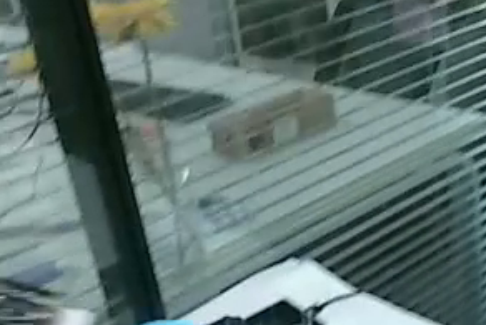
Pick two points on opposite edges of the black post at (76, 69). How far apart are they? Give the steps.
Actual size ≈ 5.6 cm
Edges: (42, 79), (101, 62)
Size in pixels = √((101 − 42)² + (79 − 62)²) = 61 px
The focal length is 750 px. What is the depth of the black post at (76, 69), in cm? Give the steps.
Depth = focal length × actual size / size in pixels = 750 × 5.6 / 61 = 68.9 cm
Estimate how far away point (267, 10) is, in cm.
79.9
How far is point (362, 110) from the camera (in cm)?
91.2
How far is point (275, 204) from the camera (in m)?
0.871
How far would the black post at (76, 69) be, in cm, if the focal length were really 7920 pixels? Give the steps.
Depth = focal length × actual size / size in pixels = 7920 × 5.6 / 61 = 727.1 cm
